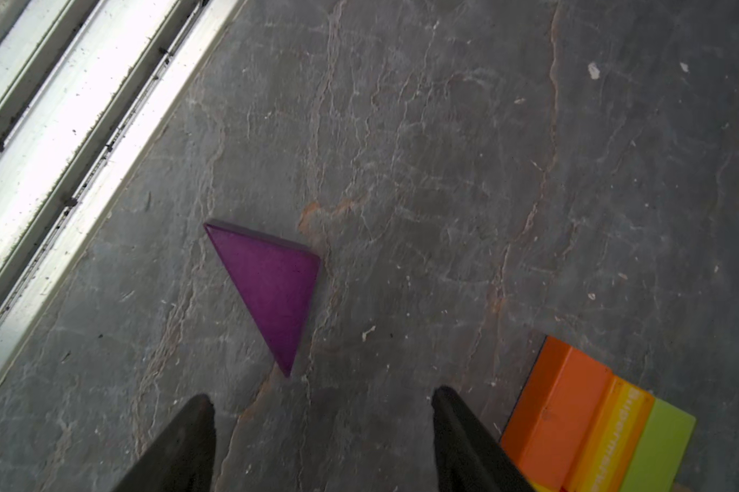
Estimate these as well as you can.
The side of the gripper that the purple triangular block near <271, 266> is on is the left.
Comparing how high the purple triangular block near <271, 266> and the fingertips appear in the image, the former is higher.
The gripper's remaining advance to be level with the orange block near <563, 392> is 56 mm.
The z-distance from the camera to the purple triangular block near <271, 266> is 123 mm.
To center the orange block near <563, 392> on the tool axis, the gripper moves 113 mm right and 56 mm down.
